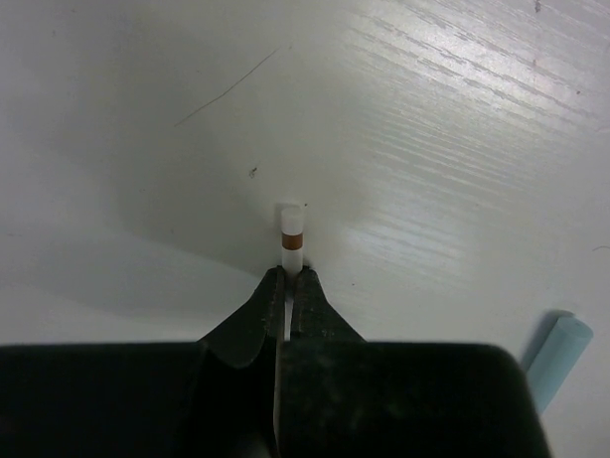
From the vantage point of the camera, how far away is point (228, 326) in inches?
3.56

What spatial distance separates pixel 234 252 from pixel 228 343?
7.0 centimetres

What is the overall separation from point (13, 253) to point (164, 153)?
75mm

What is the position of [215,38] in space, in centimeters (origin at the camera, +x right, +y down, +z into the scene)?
(-2.5, -5.4, 10.9)

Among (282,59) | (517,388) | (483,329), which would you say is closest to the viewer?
(517,388)

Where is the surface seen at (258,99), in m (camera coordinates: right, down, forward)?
(-0.014, -0.039, 0.118)

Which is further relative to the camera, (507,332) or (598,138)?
(507,332)

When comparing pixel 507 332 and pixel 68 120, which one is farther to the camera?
pixel 507 332

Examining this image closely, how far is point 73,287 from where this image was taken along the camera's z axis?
15.5cm

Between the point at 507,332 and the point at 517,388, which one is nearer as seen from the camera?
the point at 517,388

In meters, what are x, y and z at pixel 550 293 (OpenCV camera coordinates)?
(0.100, 0.026, 0.155)

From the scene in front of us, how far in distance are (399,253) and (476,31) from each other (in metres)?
0.077

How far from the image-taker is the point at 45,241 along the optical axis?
0.144 metres

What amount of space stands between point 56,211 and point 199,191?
0.172 feet

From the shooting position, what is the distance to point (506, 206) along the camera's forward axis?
0.135 metres

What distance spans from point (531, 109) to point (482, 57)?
0.024m

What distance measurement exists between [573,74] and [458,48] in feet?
0.120

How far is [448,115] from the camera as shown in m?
0.120

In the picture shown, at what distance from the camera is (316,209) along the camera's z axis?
0.448ft

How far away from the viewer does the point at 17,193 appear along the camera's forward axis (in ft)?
0.441

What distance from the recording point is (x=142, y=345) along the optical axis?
0.035m

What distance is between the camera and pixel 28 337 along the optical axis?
17.0 cm

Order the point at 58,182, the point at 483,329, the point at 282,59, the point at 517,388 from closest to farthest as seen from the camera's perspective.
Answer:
the point at 517,388 → the point at 282,59 → the point at 58,182 → the point at 483,329
